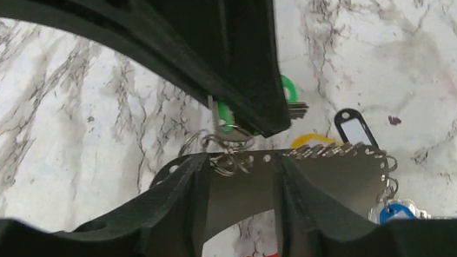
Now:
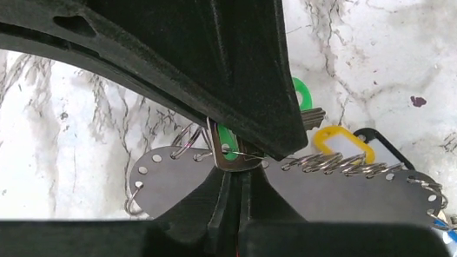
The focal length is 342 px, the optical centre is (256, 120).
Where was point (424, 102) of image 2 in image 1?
[399, 121]
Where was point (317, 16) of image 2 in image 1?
[313, 47]
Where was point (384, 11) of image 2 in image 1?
[370, 45]
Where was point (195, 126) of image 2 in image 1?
[203, 133]
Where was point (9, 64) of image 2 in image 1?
[48, 74]
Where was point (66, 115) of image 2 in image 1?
[92, 119]
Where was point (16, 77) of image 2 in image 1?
[52, 85]
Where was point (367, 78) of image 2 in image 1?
[352, 99]
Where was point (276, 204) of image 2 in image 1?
on the gripper
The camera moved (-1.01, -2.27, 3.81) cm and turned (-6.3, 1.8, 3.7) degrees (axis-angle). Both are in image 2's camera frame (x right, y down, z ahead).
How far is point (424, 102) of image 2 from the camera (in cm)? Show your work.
Match in image 1: (399, 121)
Lens distortion: small
Corrected for the turn = (399, 121) rotated by (6.3, -1.8, -3.7) degrees = (386, 75)
Parallax in x = 386 - 424 = -38 px
Pixels from centre = 386 - 256 = 130 px
Depth = (focal length * move right - pixels from centre * move ahead) / parallax = (342 * (-1.01) - 130 * 3.81) / (-38) = (-345.42 - 495.3) / (-38) = -840.72 / (-38) = 22.1 cm
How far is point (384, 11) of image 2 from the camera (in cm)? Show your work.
Match in image 1: (370, 45)
Lens distortion: small
Corrected for the turn = (370, 45) rotated by (6.3, -1.8, -3.7) degrees = (355, -2)
Parallax in x = 355 - 384 = -29 px
Pixels from centre = 355 - 256 = 99 px
Depth = (focal length * move right - pixels from centre * move ahead) / parallax = (342 * (-1.01) - 99 * 3.81) / (-29) = (-345.42 - 377.19) / (-29) = -722.61 / (-29) = 24.9 cm
